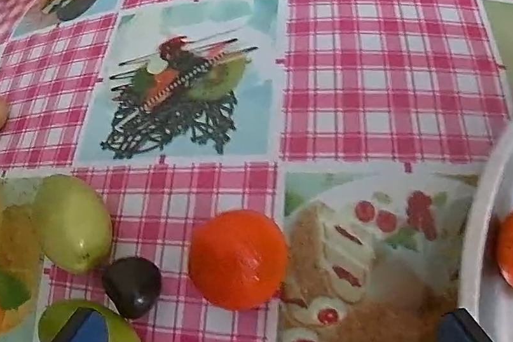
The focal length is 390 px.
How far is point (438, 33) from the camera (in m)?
0.20
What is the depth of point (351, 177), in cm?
17.9
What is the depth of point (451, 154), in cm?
17.4
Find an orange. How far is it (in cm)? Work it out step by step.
Pixel: (238, 259)
Edge pixels: (238, 210), (238, 311)
Span in pixels = 311 - 210 = 101 px
Physical span: about 3.9 cm
Distance from the camera = focal length * physical span / span in pixels = 390 * 3.9 / 101 = 15.1 cm
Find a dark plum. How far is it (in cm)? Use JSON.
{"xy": [133, 286], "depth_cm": 15.8}
